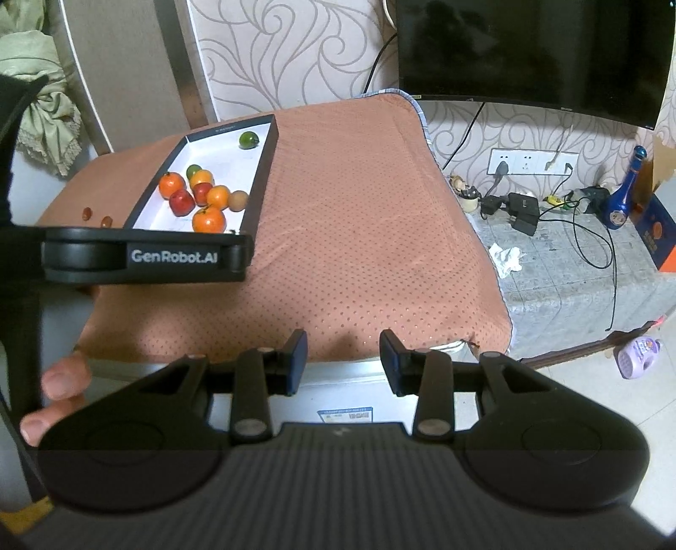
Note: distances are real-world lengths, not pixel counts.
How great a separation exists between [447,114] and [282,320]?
0.702 meters

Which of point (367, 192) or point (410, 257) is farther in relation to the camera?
point (367, 192)

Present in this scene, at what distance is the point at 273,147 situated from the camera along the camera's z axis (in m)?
0.459

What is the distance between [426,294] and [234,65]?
684 mm

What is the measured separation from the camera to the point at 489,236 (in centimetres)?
81.9

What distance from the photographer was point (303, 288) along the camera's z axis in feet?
0.898

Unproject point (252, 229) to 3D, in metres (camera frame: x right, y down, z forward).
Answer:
(-0.093, -0.032, 0.313)

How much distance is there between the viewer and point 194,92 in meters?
0.588

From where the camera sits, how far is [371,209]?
0.345 metres

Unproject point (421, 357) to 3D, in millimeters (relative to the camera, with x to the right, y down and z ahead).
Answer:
(26, 32, 97)

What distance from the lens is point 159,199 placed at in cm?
39.4

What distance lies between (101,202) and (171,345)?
1.374ft

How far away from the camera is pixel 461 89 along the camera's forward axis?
1.936ft

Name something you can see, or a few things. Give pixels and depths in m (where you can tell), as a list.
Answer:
- blue bottle (623,202)
- box (264,169): 0.379 m

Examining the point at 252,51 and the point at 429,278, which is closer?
the point at 429,278

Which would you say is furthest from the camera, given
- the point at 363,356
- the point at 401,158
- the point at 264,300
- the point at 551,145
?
the point at 551,145

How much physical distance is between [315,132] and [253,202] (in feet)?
0.804

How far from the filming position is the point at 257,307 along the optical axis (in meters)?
0.263
